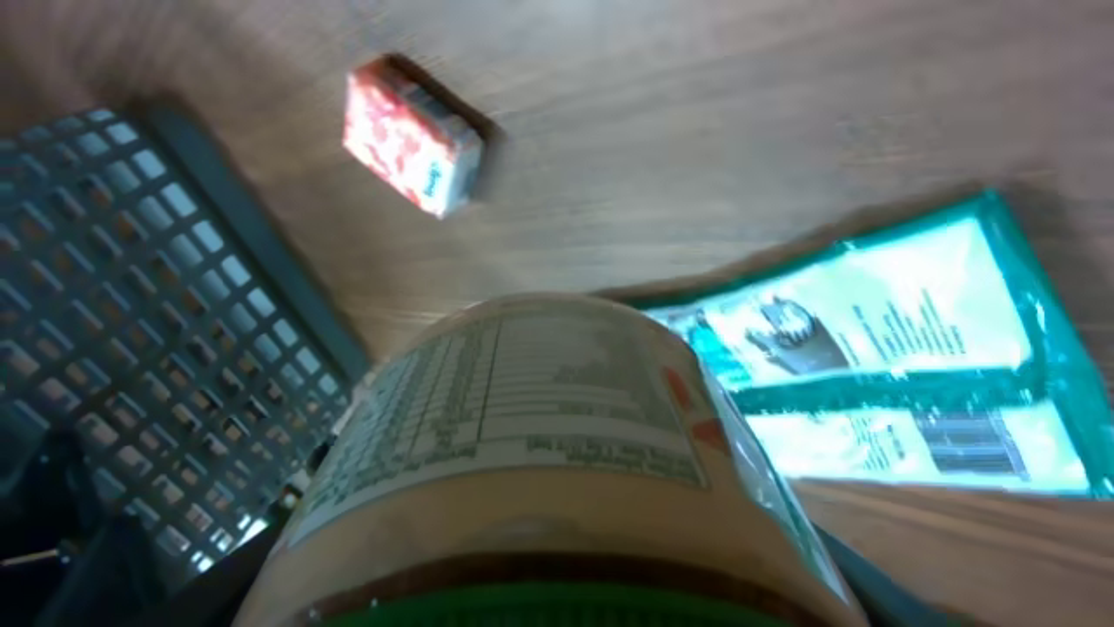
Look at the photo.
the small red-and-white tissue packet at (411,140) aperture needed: 7.9 centimetres
